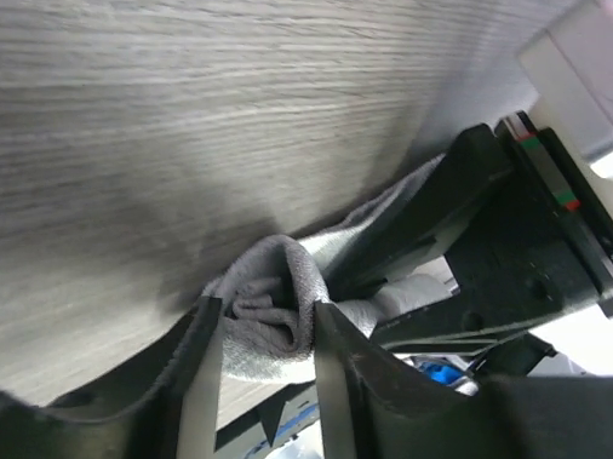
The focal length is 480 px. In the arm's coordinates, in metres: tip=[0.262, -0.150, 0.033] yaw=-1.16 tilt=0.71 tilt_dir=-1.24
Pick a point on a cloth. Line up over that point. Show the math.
Cloth: at (269, 288)
Spot straight below the gripper: (222, 261)
Error right in the image ≈ 0.011 m
Error up in the image ≈ -0.017 m
Image right, in the arm's axes = (cos(yaw), sin(yaw)) = (cos(-1.16), sin(-1.16)) = (0.399, -0.917)
Image up, in the arm's axes = (-sin(yaw), cos(yaw)) = (0.917, 0.399)
Move = error right × image right + error up × image up = 0.011 × (0.399, -0.917) + (-0.017) × (0.917, 0.399) = (-0.011, -0.017) m
New position = tip + move = (0.262, -0.150) + (-0.011, -0.017) = (0.251, -0.167) m
Length of the move = √((-0.011)² + (-0.017)²) = 0.02025 m
Lined up before moving (within 0.02 m)? 0.02025 ≥ 0.02, so no
